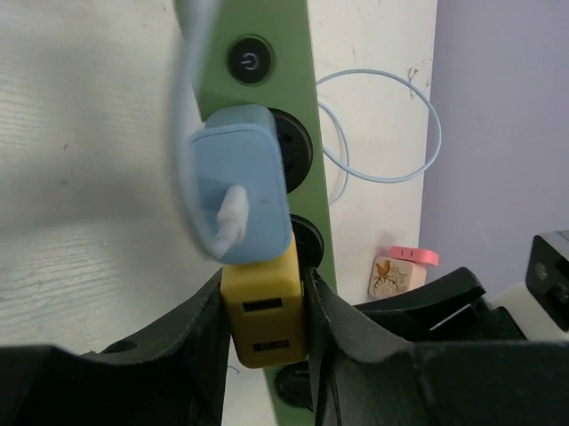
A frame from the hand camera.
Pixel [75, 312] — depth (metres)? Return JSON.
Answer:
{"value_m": 0.188}
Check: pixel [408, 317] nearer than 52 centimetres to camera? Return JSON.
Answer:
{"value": true}
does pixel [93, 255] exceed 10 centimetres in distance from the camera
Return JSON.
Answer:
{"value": true}
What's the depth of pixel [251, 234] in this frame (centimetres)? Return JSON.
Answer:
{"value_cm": 10.9}
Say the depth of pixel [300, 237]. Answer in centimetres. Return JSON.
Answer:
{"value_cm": 15.0}
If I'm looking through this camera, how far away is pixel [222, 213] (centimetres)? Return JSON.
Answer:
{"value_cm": 9.6}
